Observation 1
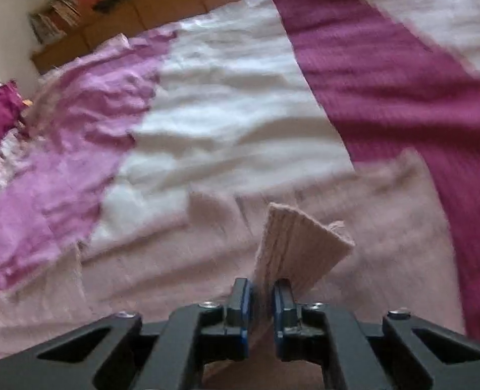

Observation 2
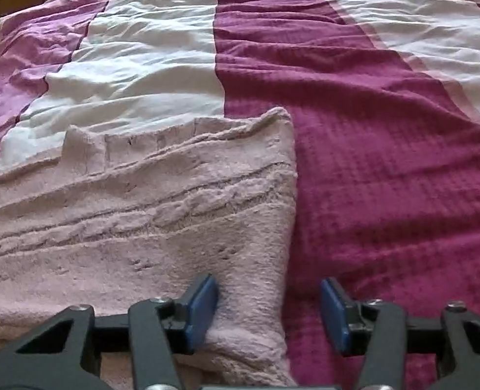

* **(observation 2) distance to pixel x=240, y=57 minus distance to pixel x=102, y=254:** 8.2 inches
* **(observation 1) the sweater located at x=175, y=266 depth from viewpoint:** 10.8 inches
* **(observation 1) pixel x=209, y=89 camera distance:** 23.8 inches
